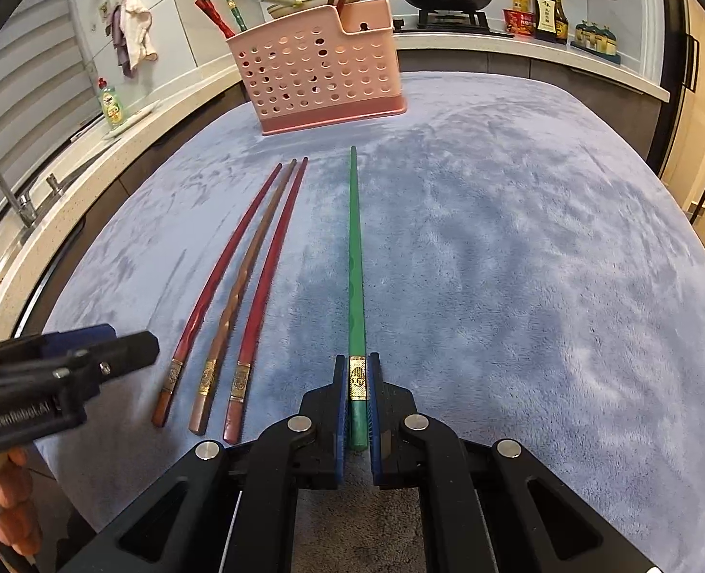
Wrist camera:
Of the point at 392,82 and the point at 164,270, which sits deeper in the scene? the point at 392,82
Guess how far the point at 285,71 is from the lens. 10.3 inches
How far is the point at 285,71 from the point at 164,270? 9.6 inches
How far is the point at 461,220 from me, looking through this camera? 6.6 inches
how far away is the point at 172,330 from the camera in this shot 6.4 inches
